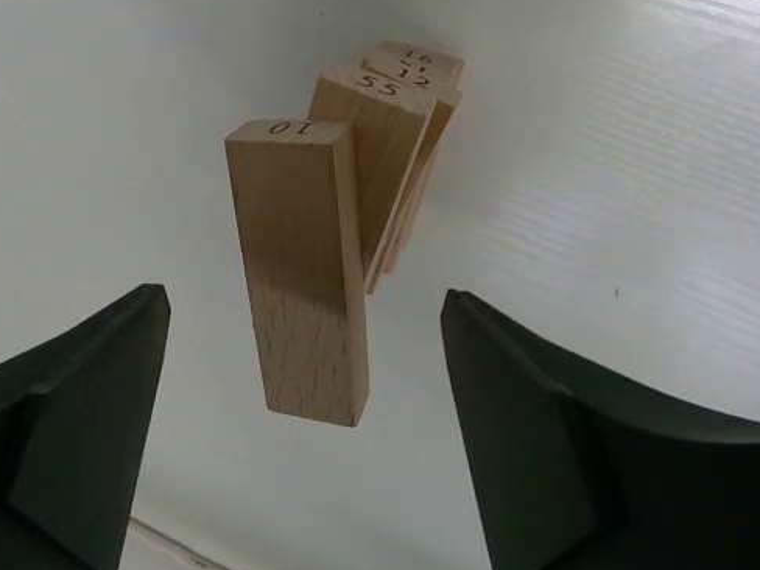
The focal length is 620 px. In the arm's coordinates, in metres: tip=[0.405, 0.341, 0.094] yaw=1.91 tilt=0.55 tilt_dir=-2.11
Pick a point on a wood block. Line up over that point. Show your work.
Wood block: at (292, 167)
Spot straight below the gripper: (300, 299)
Error right in the picture ≈ 0.003 m
Error up in the picture ≈ 0.038 m
Picture right, in the arm's axes = (cos(yaw), sin(yaw)) = (cos(1.91), sin(1.91)) = (-0.333, 0.943)
Picture up, in the arm's axes = (-sin(yaw), cos(yaw)) = (-0.943, -0.333)
Move = error right × picture right + error up × picture up = 0.003 × (-0.333, 0.943) + 0.038 × (-0.943, -0.333) = (-0.037, -0.010) m
Target = tip + move = (0.405, 0.341) + (-0.037, -0.010) = (0.368, 0.331) m
Length of the move = √((-0.037)² + (-0.010)²) = 0.038 m
Lined up before the move (within 0.02 m)? 0.038 ≥ 0.02, so no
